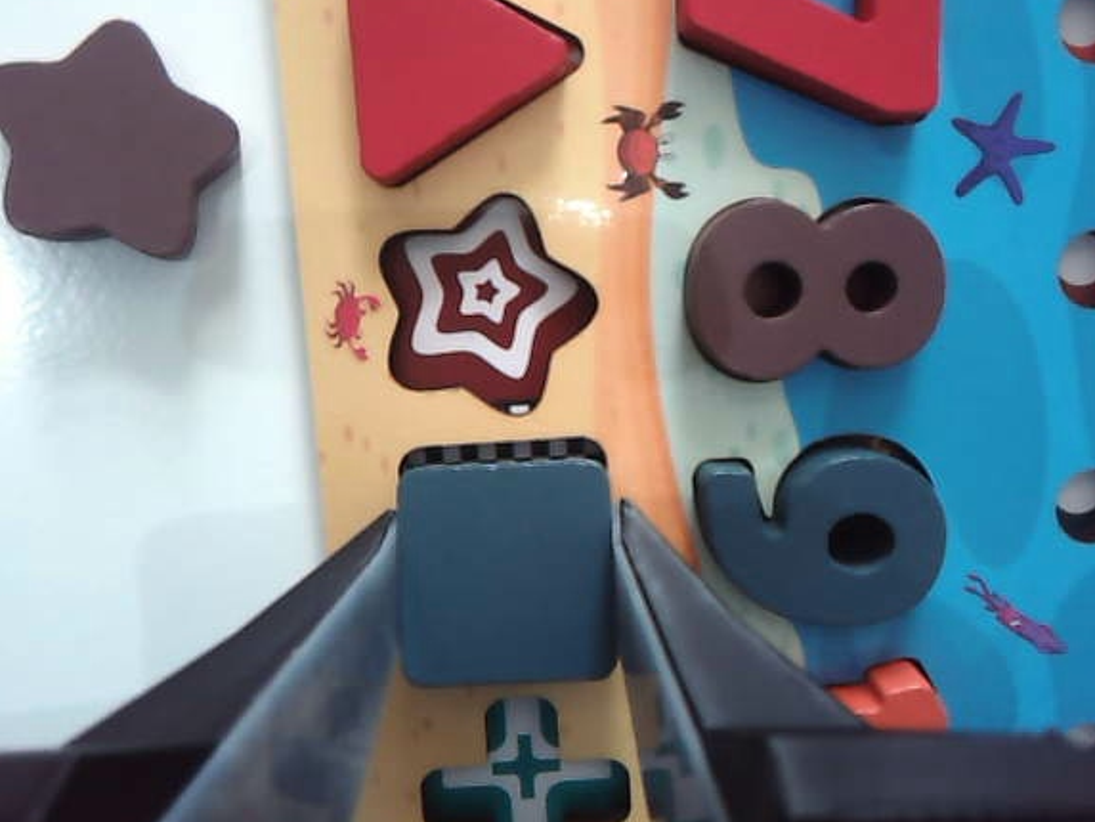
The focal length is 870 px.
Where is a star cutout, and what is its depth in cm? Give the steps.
Pixel: (457, 341)
Edge pixels: (391, 352), (579, 276)
Size in pixels = √((579 - 391)² + (352 - 276)²) = 203 px
Physical size ≈ 3.1 cm
Depth = focal length · physical size / size in pixels = 870 · 3.1 / 203 = 13.3 cm
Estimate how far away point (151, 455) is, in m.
0.131
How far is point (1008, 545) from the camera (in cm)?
13.7
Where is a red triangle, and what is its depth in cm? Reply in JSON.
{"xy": [448, 56], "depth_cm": 12.0}
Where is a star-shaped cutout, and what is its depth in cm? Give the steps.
Pixel: (117, 150)
Edge pixels: (90, 36), (139, 248)
Size in pixels = √((139 - 90)² + (248 - 36)²) = 218 px
Physical size ≈ 2.8 cm
Depth = focal length · physical size / size in pixels = 870 · 2.8 / 218 = 11.2 cm
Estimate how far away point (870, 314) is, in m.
0.125
